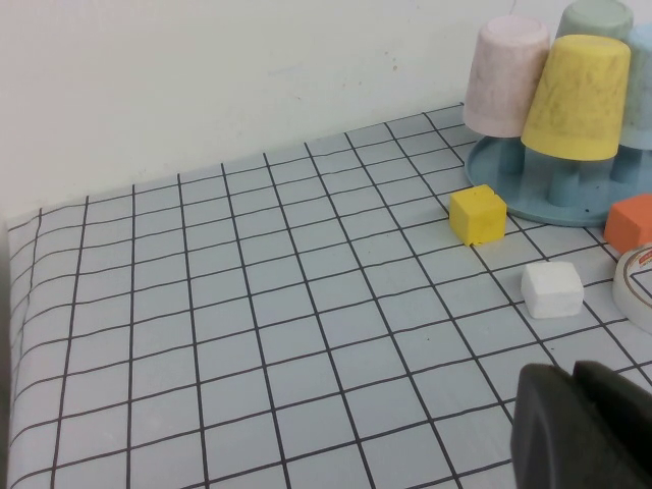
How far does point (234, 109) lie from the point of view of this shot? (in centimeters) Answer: 67.6
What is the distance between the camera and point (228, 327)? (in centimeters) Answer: 49.0
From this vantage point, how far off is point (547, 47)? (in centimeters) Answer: 50.6
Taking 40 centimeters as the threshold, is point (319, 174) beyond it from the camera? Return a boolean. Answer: True
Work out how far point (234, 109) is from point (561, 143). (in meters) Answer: 0.345
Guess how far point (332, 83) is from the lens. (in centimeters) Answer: 69.3
